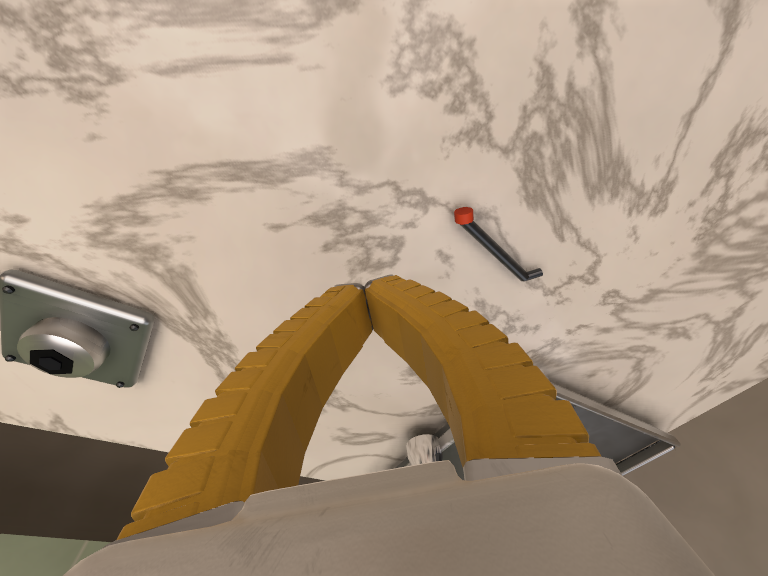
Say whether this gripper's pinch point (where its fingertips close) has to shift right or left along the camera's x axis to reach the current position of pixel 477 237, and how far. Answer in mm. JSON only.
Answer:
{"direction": "right", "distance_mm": 102}

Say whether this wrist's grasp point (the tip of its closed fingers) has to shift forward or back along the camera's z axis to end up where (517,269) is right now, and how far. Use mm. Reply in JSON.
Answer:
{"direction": "forward", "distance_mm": 171}

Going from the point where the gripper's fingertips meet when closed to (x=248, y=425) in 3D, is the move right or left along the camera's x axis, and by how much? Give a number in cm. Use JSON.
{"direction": "left", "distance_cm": 2.6}

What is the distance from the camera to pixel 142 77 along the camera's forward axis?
0.742 feet

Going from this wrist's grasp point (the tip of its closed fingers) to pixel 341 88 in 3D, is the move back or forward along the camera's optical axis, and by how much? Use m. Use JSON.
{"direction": "forward", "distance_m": 0.073}

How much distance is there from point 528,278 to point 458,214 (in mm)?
123

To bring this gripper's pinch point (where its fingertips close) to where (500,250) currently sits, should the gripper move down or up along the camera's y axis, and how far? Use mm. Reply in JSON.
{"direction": "up", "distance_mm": 48}

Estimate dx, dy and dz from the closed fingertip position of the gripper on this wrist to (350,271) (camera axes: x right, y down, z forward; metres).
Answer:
(-0.028, -0.027, 0.168)

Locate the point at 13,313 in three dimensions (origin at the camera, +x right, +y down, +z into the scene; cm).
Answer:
(-36.9, 2.5, 30.9)

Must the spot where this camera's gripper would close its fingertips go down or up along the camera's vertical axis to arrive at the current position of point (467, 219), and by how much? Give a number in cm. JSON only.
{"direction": "up", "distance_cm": 7.4}

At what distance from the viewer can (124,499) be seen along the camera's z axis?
1.375 metres

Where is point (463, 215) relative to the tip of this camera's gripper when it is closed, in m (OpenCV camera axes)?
(0.083, -0.078, 0.124)

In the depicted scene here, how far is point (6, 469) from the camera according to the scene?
4.122 feet

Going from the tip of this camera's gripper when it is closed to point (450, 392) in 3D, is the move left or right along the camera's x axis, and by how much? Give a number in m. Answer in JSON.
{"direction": "right", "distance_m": 0.026}

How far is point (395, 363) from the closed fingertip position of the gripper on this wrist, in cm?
27.7

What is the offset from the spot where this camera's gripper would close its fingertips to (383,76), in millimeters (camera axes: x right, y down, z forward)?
(8, -172, 71)

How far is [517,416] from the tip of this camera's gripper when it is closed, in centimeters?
11.0

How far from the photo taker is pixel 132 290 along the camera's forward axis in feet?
1.070
